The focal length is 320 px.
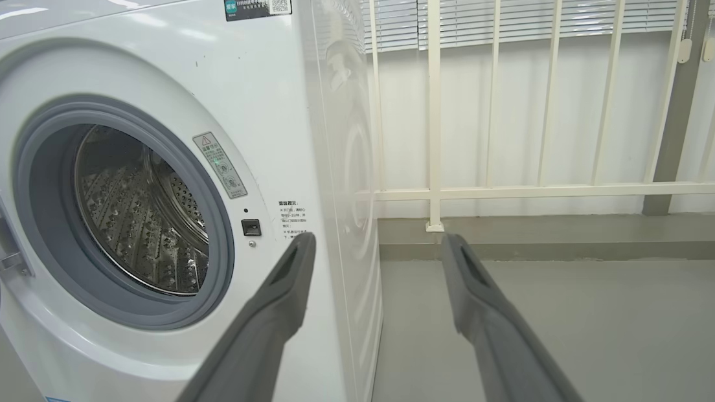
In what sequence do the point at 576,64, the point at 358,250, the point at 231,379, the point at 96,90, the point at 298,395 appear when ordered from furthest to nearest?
the point at 576,64
the point at 358,250
the point at 298,395
the point at 96,90
the point at 231,379

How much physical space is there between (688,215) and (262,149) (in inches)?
62.04

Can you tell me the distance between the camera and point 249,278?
0.41 m

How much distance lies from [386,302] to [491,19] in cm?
94.5

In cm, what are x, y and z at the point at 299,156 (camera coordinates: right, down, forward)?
(-6.0, -4.6, 32.7)

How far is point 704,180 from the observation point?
1022 millimetres

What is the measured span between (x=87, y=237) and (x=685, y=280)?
1467 mm

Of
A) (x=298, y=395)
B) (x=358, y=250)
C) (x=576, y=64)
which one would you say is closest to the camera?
(x=298, y=395)

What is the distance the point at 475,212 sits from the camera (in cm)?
126.3

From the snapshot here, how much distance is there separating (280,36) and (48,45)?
0.896 ft

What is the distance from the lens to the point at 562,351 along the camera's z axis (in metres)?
0.72

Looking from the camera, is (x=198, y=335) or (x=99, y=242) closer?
(x=198, y=335)

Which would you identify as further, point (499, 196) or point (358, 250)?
point (499, 196)

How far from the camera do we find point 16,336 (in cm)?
50.7

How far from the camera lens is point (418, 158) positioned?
1.14 m

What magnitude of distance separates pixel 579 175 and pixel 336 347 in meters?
1.12

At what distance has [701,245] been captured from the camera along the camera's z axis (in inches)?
38.34

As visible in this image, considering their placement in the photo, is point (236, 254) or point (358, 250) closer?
point (236, 254)

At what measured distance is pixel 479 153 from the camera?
1118 mm

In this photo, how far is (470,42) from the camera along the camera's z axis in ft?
3.30

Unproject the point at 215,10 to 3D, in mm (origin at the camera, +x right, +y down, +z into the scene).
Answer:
(-136, -182, 294)

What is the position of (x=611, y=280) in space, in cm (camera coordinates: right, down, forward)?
(77.0, 24.3, 93.0)

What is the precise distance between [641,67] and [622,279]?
689 mm
